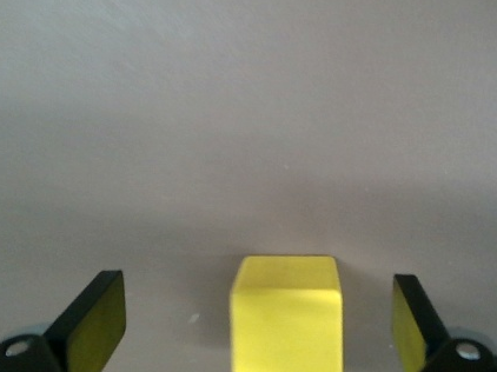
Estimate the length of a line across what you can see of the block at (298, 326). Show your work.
Real size ≈ 5.2 cm
Edge pixels: (230, 326), (343, 326)
Apparent size = 343 − 230 = 113 px
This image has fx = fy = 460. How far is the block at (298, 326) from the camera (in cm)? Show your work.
Distance = focal length × real size ÷ apparent size = 460 × 5.2 ÷ 113 = 21.2 cm
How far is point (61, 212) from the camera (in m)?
0.258
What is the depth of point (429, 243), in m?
0.250
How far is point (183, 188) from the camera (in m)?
0.255
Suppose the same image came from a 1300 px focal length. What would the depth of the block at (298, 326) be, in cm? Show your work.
Distance = focal length × real size ÷ apparent size = 1300 × 5.2 ÷ 113 = 59.8 cm
